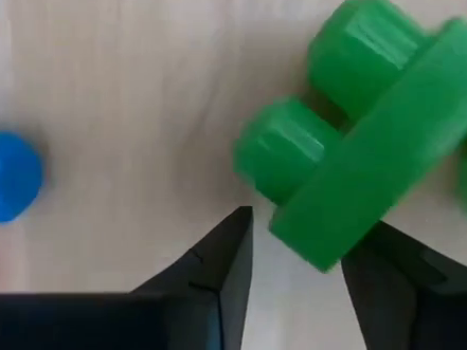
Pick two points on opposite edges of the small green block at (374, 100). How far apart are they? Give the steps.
Real size: about 5.4 cm
Edge pixels: (277, 203), (452, 20)
Apparent size = sqrt((452 - 277)^2 + (203 - 20)^2) = 253 px
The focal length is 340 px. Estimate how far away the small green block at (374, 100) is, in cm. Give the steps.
Depth = focal length * real size / apparent size = 340 * 5.4 / 253 = 7.3 cm
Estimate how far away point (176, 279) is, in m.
0.06
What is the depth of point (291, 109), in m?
0.08
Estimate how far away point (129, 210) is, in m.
0.12
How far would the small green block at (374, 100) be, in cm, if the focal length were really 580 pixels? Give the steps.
Depth = focal length * real size / apparent size = 580 * 5.4 / 253 = 12.4 cm
